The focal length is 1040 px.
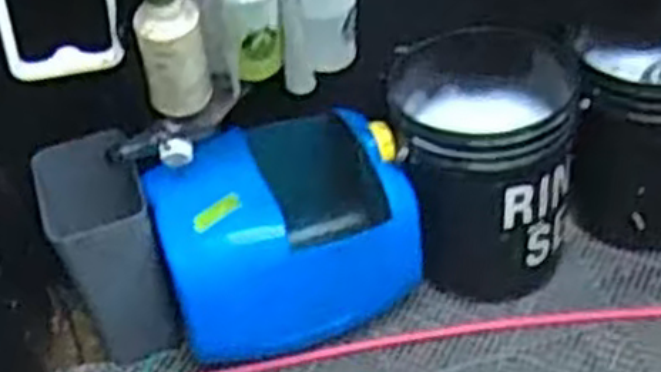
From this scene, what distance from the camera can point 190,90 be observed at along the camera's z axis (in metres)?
1.40

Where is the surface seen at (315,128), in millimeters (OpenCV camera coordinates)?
(-25, -92, 1691)

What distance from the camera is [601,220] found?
1752 mm

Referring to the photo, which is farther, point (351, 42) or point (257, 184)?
point (257, 184)

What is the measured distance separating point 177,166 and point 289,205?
0.25m

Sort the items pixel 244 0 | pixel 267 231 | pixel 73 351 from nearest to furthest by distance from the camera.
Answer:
1. pixel 244 0
2. pixel 267 231
3. pixel 73 351

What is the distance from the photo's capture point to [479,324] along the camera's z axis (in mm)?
1748

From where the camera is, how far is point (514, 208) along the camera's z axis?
1610mm

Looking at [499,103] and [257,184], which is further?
[499,103]

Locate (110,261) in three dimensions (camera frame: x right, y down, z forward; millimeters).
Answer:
(-334, 114, 1568)

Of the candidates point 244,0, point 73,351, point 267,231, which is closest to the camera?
point 244,0

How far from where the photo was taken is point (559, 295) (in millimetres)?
1748

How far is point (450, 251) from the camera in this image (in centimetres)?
166.9

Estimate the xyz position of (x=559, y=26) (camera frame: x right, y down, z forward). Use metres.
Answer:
(0.376, -0.262, 1.727)

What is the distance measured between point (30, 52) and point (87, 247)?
317 mm

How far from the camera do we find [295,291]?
162.5 centimetres

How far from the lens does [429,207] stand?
162.3 centimetres

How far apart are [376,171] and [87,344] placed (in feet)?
1.85

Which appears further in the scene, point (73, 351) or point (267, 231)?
point (73, 351)

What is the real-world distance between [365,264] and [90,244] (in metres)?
0.42

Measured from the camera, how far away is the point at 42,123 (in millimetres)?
1468

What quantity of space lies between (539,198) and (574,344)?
250 millimetres

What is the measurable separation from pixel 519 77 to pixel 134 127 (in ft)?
2.18
